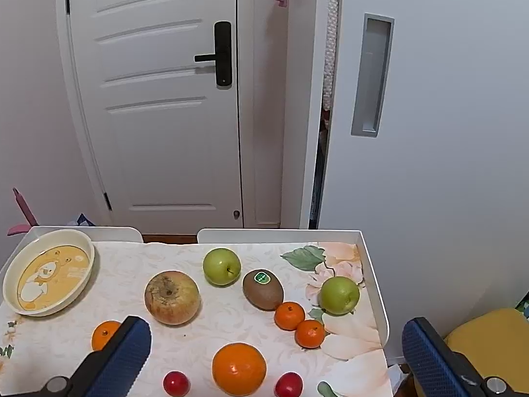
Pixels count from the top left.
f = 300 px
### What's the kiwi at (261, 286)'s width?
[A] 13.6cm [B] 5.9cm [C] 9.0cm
B

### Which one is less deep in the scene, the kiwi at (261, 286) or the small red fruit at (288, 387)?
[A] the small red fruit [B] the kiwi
A

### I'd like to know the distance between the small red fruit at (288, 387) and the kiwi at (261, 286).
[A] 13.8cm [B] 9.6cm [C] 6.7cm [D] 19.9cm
A

